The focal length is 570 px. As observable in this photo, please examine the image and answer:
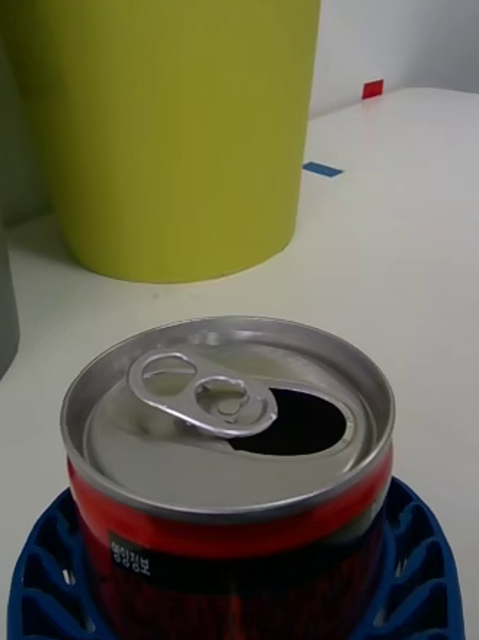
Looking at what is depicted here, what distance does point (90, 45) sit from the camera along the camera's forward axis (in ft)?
0.823

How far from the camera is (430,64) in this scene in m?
0.707

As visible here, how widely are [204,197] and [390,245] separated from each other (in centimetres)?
12.7

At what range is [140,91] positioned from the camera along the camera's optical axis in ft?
0.855

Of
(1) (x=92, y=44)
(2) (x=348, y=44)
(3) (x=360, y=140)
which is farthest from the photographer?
(2) (x=348, y=44)

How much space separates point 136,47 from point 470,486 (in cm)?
22.4

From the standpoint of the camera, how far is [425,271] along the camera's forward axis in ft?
1.062

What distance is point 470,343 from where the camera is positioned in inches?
10.54

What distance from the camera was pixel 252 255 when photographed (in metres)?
0.335

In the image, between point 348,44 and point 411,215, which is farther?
point 348,44

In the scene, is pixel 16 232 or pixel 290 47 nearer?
pixel 290 47

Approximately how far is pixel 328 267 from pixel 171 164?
111 mm

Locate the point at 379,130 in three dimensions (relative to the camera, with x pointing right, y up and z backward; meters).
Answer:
(0.138, 0.186, -0.552)

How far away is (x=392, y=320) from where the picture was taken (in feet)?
0.941

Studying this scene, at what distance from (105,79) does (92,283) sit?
0.120 meters

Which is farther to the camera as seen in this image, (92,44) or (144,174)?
(144,174)

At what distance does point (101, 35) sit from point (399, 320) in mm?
194

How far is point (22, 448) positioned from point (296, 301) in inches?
6.01

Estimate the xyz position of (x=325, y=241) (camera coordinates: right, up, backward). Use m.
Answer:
(0.055, 0.051, -0.365)

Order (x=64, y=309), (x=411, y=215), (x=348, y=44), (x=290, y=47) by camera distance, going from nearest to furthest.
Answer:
(x=290, y=47)
(x=64, y=309)
(x=411, y=215)
(x=348, y=44)

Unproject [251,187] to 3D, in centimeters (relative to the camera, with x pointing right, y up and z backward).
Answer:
(0.6, 7.2, -30.7)

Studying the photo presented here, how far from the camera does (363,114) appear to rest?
0.603 m

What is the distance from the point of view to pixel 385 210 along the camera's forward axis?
39.8cm
